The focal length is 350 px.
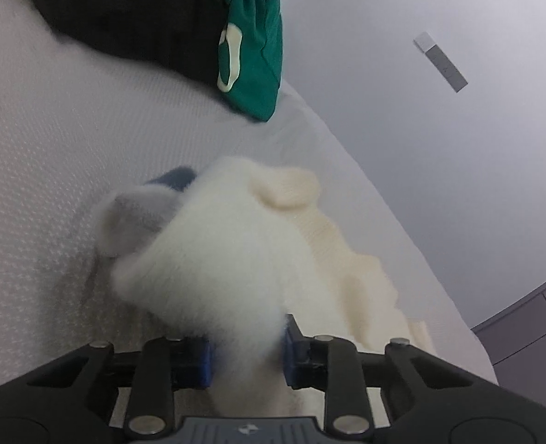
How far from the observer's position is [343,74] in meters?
1.616

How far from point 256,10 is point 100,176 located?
0.378 m

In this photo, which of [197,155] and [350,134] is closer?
[197,155]

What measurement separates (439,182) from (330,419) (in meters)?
1.756

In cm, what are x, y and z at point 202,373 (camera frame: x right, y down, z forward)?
(-2.0, 4.3, 9.0)

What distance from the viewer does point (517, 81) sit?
4.210 ft

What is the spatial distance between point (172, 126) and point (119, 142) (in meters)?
0.100

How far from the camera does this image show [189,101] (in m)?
0.469

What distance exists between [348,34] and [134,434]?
1844 mm

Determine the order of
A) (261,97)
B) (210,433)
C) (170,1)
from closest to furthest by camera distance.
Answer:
(210,433) → (170,1) → (261,97)

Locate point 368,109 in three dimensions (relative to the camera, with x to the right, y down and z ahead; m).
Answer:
(0.489, -0.569, 1.626)

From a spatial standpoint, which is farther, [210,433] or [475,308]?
[475,308]

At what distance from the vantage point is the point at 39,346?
0.159 metres

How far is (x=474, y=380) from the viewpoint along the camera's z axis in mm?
69

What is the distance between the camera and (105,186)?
27.0 cm

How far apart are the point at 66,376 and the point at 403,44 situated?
182.4 cm

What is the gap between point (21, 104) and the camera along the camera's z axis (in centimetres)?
23.6

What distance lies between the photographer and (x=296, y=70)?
168.4 centimetres

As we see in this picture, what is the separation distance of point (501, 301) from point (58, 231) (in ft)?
6.826

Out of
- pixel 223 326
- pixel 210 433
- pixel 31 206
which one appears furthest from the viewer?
pixel 31 206

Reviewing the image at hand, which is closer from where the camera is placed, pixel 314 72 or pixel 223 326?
pixel 223 326

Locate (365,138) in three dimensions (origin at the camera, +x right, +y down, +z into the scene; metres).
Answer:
(0.472, -0.425, 1.671)

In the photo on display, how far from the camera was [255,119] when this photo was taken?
0.601 meters
